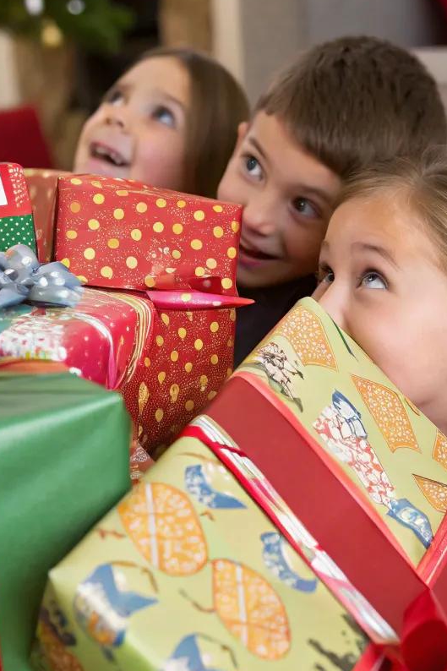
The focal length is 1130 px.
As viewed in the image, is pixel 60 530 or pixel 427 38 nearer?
pixel 60 530

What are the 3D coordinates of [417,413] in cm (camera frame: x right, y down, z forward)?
(15, 6, 88)

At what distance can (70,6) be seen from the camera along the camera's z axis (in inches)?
109

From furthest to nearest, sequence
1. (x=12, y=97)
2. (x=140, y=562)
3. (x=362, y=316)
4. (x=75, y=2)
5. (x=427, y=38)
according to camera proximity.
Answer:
(x=12, y=97), (x=75, y=2), (x=427, y=38), (x=362, y=316), (x=140, y=562)

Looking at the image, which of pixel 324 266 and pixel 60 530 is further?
pixel 324 266

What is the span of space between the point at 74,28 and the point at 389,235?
201cm

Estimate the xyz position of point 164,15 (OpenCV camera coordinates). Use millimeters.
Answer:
(-185, -1001, 3519)

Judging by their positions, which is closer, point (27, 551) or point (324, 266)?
point (27, 551)

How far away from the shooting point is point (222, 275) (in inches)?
39.6

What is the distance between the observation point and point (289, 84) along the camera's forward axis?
126 cm

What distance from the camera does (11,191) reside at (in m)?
0.96

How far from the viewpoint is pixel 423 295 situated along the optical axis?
977 millimetres

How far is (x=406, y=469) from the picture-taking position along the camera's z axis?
82cm

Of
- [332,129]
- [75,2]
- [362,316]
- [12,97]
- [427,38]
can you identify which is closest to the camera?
[362,316]

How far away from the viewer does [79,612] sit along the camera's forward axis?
0.59 meters

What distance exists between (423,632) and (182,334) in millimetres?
390

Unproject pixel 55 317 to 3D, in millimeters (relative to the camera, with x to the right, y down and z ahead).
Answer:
(-121, -13, 821)

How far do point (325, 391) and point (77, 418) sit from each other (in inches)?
8.5

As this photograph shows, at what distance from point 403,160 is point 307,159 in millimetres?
192

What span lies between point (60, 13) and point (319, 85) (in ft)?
5.58

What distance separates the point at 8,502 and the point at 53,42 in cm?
234

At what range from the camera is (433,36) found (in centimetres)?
226

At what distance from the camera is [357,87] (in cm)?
124
